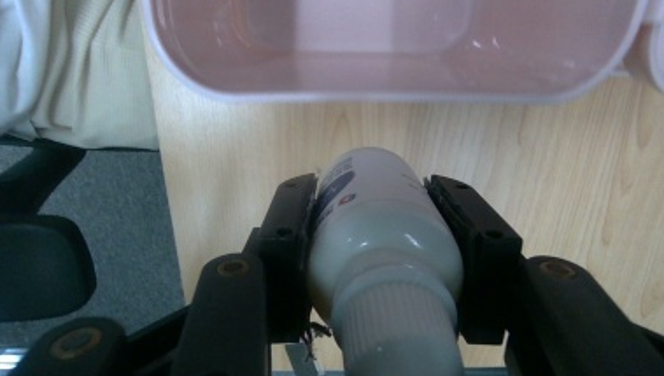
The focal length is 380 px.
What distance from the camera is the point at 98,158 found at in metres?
0.872

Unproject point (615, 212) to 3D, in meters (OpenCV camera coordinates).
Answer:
(0.225, 0.019, 0.299)

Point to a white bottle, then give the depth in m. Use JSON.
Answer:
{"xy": [382, 235], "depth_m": 0.074}

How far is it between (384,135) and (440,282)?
0.206 meters

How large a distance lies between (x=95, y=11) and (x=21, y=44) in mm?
50

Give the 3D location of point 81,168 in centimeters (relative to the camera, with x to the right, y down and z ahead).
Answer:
(-58.3, -4.5, 88.2)

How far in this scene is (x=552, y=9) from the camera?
170 millimetres

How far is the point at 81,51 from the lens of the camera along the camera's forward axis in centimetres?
26.4

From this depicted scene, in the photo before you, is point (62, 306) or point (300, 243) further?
point (62, 306)

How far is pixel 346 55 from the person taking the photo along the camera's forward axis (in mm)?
241

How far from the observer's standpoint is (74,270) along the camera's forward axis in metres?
0.292

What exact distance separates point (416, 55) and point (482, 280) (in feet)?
0.646

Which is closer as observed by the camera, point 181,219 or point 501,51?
point 501,51

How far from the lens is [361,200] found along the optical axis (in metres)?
0.080

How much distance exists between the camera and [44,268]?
287 millimetres

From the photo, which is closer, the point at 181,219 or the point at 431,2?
the point at 431,2

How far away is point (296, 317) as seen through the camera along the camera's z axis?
0.080 metres

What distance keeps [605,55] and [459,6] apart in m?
0.115
